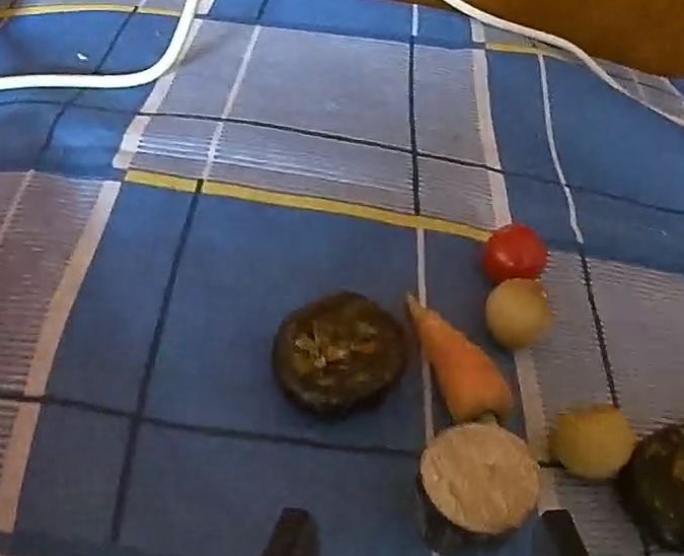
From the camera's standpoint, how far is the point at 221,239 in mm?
239

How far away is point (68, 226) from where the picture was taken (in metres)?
0.231

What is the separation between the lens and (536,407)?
213 mm

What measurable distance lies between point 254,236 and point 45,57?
0.187 m

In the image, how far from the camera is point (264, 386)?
0.201 meters

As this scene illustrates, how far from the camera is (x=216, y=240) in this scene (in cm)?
23.9

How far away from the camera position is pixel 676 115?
1.239 ft

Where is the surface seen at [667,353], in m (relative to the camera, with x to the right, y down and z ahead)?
(0.139, 0.030, 0.239)

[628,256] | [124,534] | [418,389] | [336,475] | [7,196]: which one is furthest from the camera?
[628,256]

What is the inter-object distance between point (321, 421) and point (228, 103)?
174mm

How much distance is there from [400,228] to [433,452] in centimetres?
11.5

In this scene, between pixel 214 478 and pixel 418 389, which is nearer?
pixel 214 478

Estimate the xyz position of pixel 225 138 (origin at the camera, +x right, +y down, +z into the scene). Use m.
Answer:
(-0.054, -0.064, 0.279)

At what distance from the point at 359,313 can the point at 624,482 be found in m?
0.107

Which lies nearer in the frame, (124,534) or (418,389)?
(124,534)

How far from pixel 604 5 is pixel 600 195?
7.87 inches

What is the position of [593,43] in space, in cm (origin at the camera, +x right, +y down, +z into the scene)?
(18.5, -18.6, 42.6)

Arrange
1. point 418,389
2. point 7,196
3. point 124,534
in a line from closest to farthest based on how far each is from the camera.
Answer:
point 124,534 < point 418,389 < point 7,196

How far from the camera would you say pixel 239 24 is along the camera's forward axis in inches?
13.84

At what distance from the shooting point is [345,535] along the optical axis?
6.76 inches

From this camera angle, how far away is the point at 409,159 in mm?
291

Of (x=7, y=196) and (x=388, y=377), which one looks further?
(x=7, y=196)

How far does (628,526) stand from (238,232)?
0.181 m
